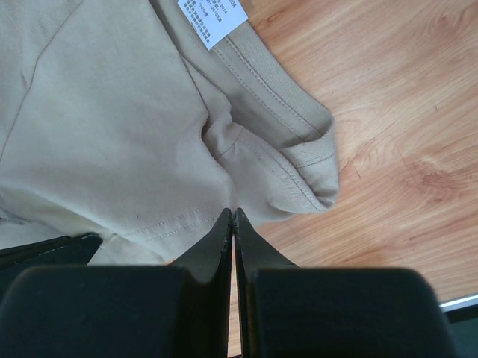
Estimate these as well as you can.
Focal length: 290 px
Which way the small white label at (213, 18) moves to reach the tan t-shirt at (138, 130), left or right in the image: left.
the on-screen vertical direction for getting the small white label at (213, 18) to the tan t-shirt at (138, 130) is down
